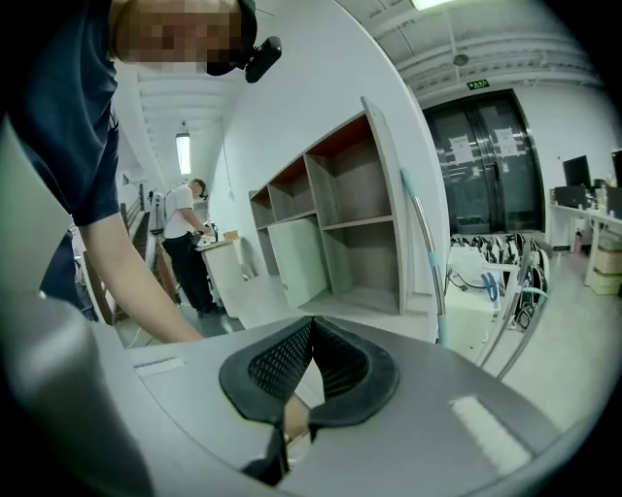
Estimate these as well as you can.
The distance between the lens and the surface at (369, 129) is 0.343 m.
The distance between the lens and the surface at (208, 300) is 1.354 m.
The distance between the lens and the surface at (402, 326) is 0.317 m.
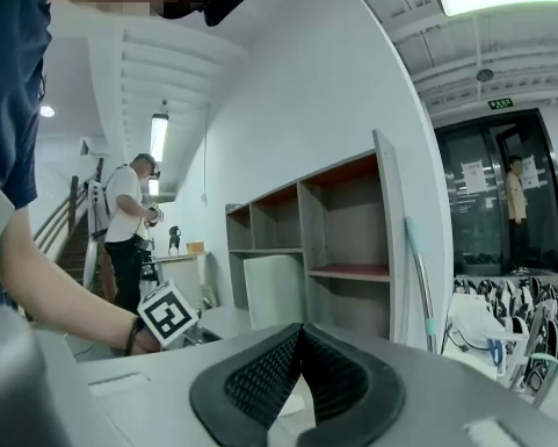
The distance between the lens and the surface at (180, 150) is 2.818 m.
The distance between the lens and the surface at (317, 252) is 0.520 m.
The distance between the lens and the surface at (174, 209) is 3.259 m.
